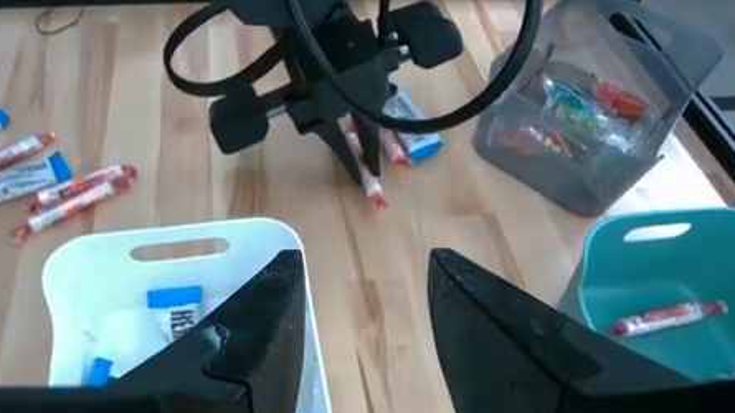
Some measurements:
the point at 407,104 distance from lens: 47.8 cm
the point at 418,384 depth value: 34.5 cm
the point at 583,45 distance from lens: 54.0 cm
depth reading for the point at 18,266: 35.0 cm
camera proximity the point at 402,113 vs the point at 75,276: the point at 75,276
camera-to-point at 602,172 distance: 40.2 cm
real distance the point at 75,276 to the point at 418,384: 21.5 cm
